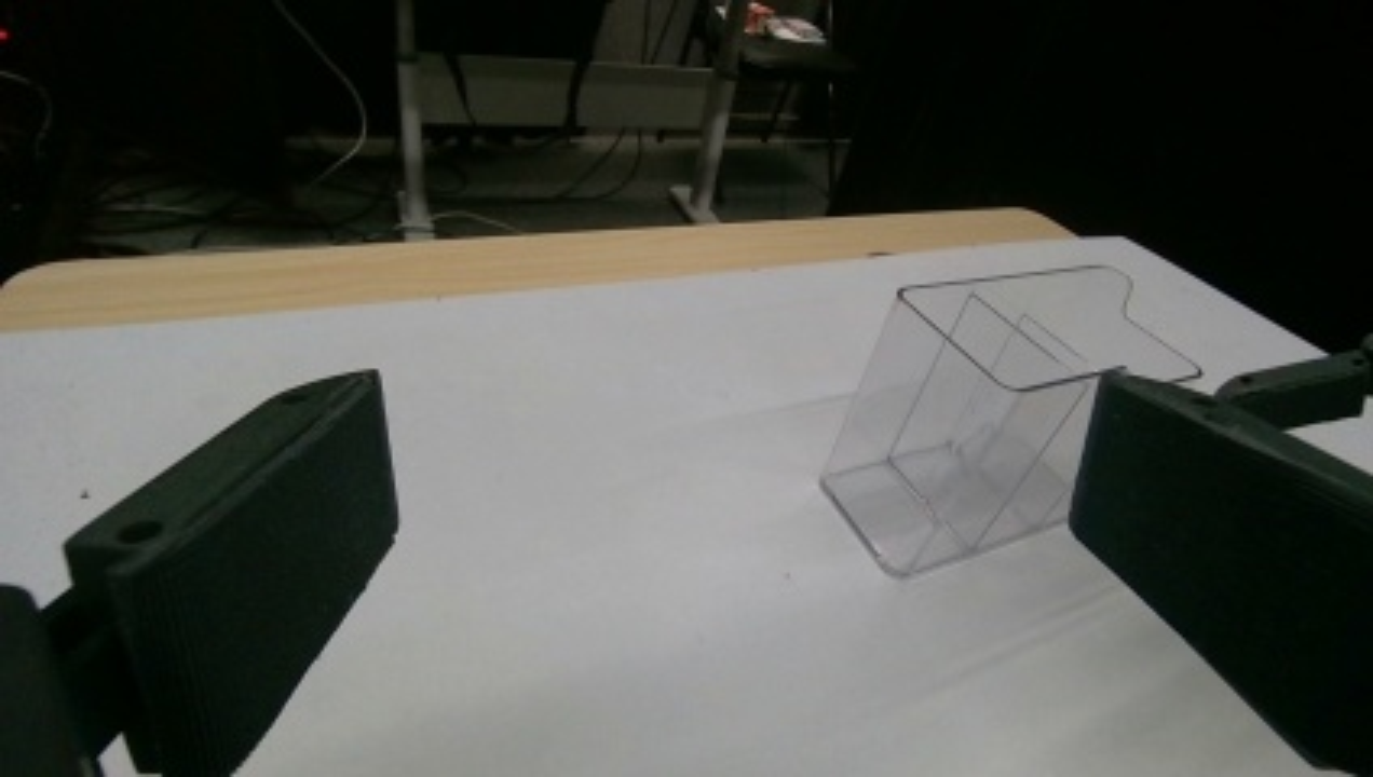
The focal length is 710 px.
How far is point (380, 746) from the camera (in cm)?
20.5
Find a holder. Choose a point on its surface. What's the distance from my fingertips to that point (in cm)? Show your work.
Where the fingertips would meet: at (746, 435), depth ≈ 11.4 cm
Holder: at (986, 438), depth ≈ 23.6 cm
Forward = object depth - fingertip depth = 23.6 - 11.4 = 12.2 cm
Right of the fingertips ≈ 9.1 cm
Down from the fingertips ≈ 0.9 cm
Total distance = √(forward² + right² + down²) = √(12.2² + 9.1² + 0.9²) = 15.2 cm
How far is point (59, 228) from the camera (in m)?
1.275
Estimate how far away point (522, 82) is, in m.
1.531
